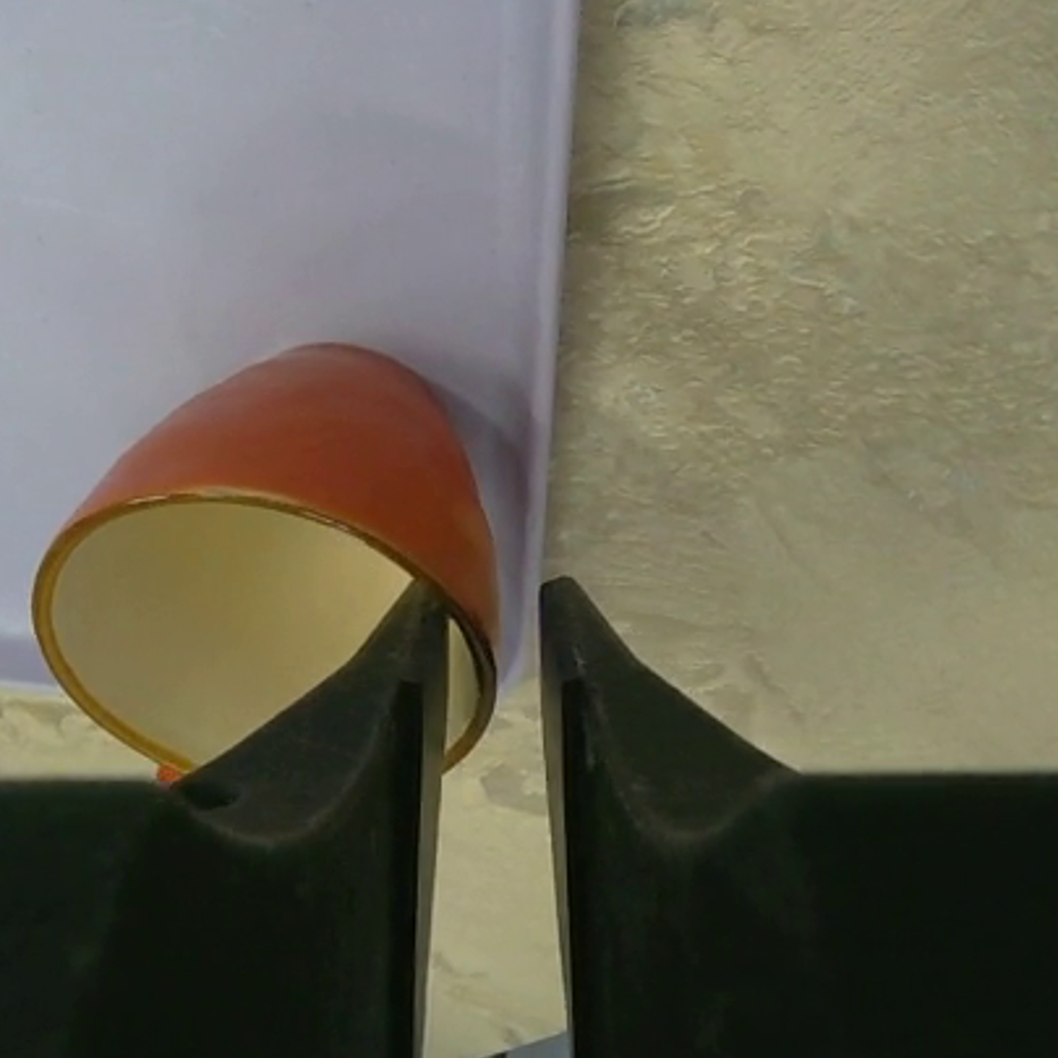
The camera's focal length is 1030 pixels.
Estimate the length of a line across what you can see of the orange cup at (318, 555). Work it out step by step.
Real size ~ 6.2 cm
Edge pixels: (43, 563), (492, 550)
Size in the image = sqrt((492 - 43)**2 + (563 - 550)**2) = 449 px
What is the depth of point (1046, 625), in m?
0.200
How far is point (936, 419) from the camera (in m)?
0.172
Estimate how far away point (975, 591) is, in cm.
19.6
